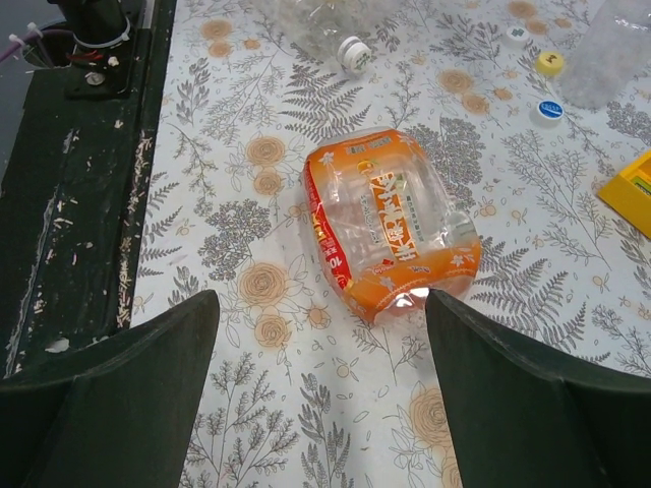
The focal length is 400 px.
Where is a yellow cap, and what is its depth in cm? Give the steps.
Position in the image: (550, 61)
Endpoints: (536, 64), (563, 64)
Span in pixels = 563 - 536 = 27 px
Physical span ≈ 3.0 cm
Distance = focal length × physical span / span in pixels = 400 × 3.0 / 27 = 44.4 cm
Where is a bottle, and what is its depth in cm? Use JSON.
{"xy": [613, 51], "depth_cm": 39.0}
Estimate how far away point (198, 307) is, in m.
0.127
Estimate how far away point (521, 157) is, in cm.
40.9
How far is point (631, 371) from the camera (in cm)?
30.8
